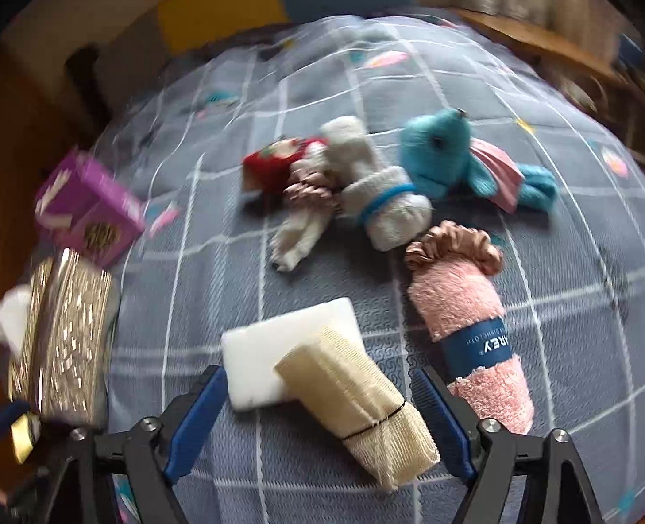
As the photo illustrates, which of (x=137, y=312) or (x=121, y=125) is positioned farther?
(x=121, y=125)

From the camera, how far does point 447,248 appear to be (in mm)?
158

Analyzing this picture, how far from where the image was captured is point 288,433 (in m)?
0.157

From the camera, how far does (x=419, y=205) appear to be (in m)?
0.182

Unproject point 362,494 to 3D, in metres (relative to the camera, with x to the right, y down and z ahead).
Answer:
(0.027, 0.147, 0.125)

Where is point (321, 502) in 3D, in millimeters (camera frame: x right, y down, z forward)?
(0, 158, 128)

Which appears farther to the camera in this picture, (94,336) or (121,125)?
(121,125)

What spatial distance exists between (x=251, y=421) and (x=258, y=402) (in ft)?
0.077

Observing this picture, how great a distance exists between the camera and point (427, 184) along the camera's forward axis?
20.0cm

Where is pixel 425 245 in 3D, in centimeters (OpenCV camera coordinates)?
(6.4, -1.1, 16.1)

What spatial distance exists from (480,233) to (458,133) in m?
0.082

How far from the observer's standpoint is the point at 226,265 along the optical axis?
0.778 ft

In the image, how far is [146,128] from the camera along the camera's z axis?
447 millimetres

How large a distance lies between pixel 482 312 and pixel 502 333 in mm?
18

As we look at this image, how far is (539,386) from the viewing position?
0.427 feet

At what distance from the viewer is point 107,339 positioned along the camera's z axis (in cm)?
22.0

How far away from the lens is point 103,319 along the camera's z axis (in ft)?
0.715

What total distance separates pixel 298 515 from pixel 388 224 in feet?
0.706

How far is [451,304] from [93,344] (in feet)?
1.047

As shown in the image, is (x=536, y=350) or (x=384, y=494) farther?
(x=536, y=350)

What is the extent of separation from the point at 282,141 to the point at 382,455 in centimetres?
26.5

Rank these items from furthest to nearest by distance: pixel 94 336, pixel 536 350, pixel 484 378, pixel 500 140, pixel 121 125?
pixel 121 125 > pixel 500 140 > pixel 94 336 > pixel 536 350 > pixel 484 378

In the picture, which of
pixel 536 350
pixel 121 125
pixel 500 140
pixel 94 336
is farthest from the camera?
pixel 121 125
